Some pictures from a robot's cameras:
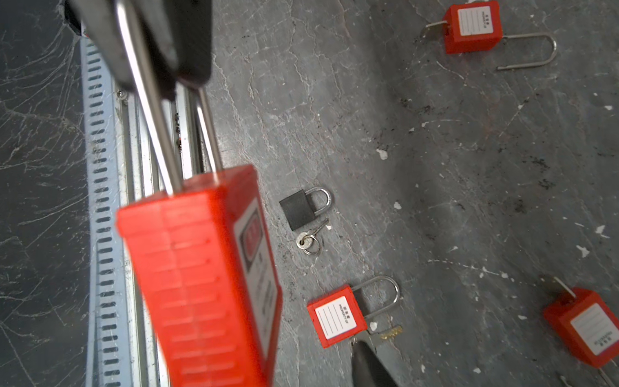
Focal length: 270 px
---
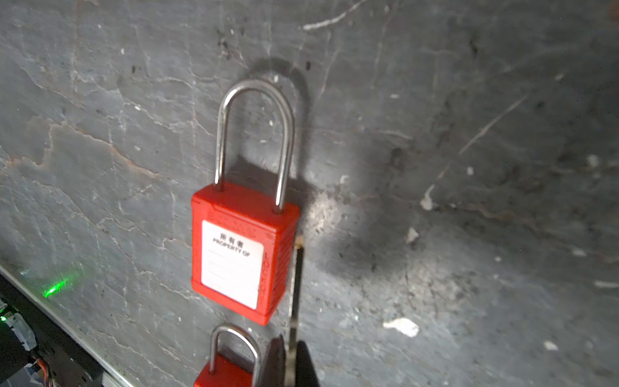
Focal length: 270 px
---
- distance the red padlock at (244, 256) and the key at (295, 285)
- 0.026 metres
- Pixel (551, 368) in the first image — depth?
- 0.264 metres
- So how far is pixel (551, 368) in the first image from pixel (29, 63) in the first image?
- 0.647 metres
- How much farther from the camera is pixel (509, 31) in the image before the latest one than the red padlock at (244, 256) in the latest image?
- 0.204 metres
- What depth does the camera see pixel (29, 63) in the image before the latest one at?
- 0.321 metres
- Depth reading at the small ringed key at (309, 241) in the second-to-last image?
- 0.281 metres
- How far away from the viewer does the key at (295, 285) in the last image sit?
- 0.114 metres
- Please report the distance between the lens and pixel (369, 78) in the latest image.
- 0.088 metres
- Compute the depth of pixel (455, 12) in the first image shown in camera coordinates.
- 0.288 metres
